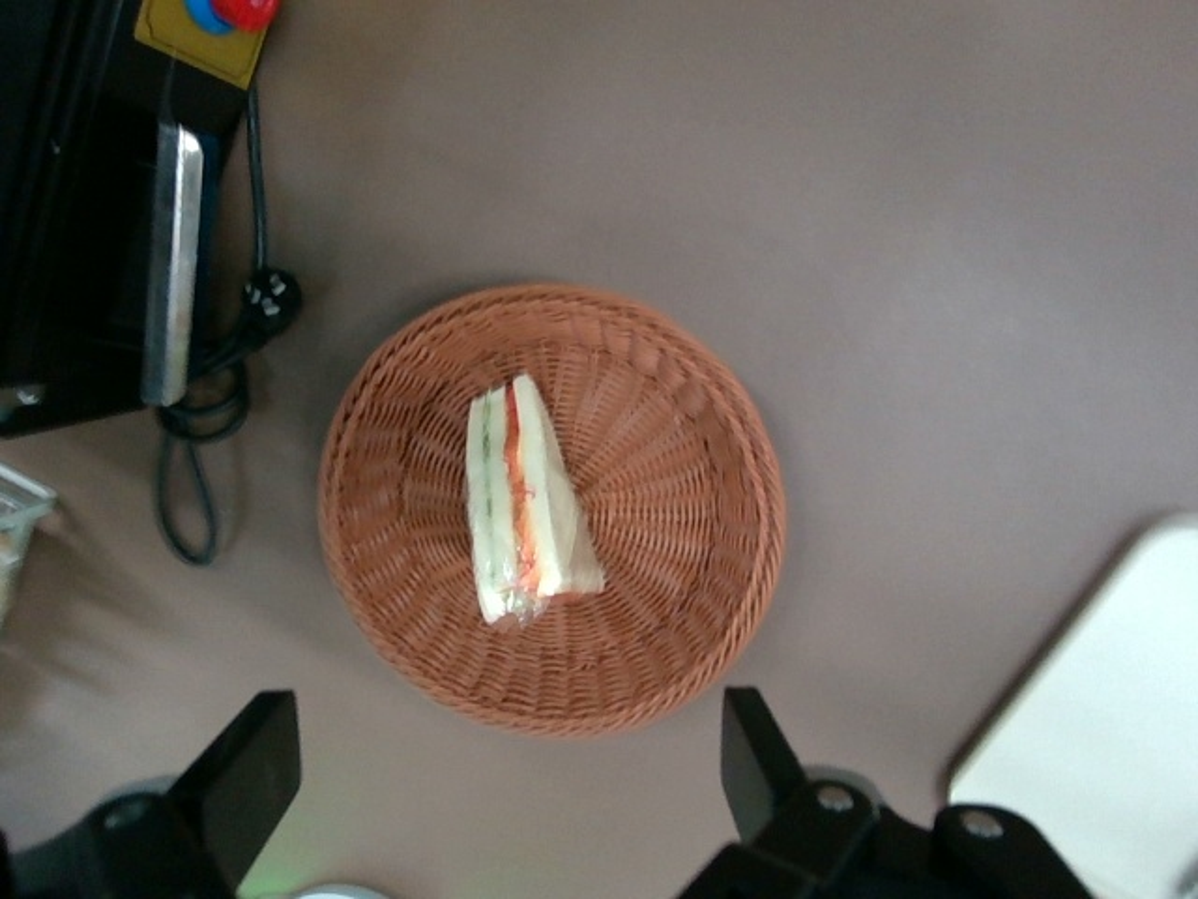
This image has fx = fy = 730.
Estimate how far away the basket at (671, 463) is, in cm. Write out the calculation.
Real size ≈ 29.3 cm
Opposite edges: (321, 510), (783, 510)
Apparent size = 783 − 321 = 462 px
Distance from the camera = focal length × real size / apparent size = 730 × 29.3 / 462 = 46.3 cm
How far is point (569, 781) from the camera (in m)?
0.557
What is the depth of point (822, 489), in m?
0.482
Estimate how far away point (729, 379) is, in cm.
42.2
